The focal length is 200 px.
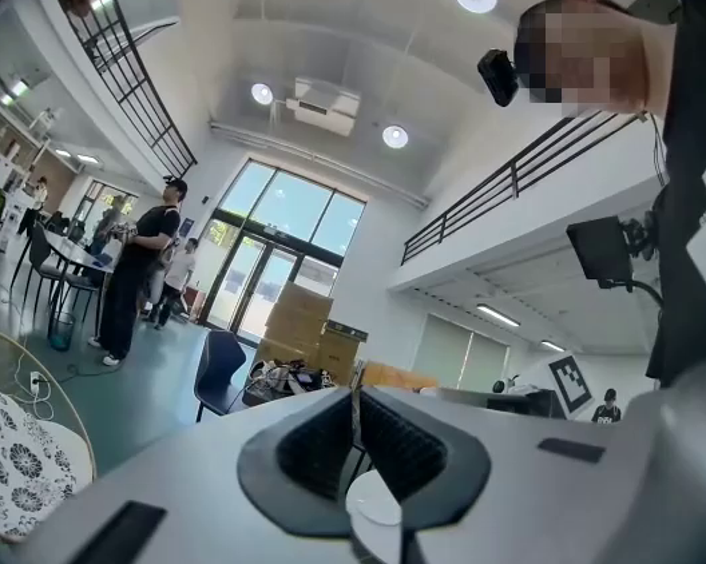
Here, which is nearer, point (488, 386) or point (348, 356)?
point (348, 356)

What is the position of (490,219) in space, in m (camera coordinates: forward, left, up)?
(2.009, -1.569, 0.717)

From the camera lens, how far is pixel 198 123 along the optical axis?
11.414 feet

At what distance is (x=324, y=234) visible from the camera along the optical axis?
183.76 inches

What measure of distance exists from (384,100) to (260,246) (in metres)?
4.234

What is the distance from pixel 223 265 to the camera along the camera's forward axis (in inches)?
163.33

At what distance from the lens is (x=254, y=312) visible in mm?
4142

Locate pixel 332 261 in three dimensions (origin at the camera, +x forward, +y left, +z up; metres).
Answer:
(4.577, 0.472, 0.474)

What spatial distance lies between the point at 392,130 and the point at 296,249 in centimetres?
322.0

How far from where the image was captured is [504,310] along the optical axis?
11.611 ft

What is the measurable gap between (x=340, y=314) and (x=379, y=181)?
320.8 centimetres

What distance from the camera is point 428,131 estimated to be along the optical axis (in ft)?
12.182

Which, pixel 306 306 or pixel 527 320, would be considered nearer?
pixel 306 306

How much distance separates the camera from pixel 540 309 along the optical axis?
2859 mm

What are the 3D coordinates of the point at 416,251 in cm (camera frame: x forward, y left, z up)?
(406.5, -131.7, 62.6)

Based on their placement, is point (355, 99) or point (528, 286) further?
point (355, 99)

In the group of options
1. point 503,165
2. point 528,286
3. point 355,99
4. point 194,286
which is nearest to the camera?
point 503,165

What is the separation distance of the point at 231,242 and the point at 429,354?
5.311 meters

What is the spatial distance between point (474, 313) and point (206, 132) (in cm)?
832.0

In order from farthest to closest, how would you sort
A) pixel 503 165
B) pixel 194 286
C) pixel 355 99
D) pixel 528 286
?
1. pixel 194 286
2. pixel 355 99
3. pixel 528 286
4. pixel 503 165

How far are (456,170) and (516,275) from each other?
9.386 feet

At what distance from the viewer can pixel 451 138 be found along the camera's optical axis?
11.931ft

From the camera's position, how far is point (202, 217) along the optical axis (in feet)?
12.878
